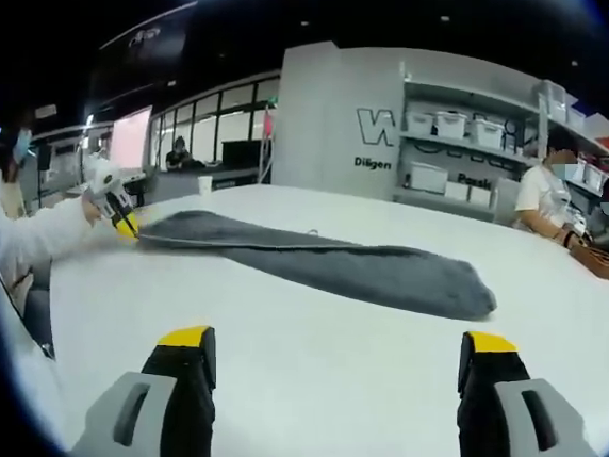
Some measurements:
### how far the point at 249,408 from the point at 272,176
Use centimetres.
318.5 centimeters

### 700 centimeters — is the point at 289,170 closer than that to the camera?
Yes

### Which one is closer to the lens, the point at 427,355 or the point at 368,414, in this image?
The point at 368,414

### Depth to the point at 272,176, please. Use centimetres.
316.1 centimeters

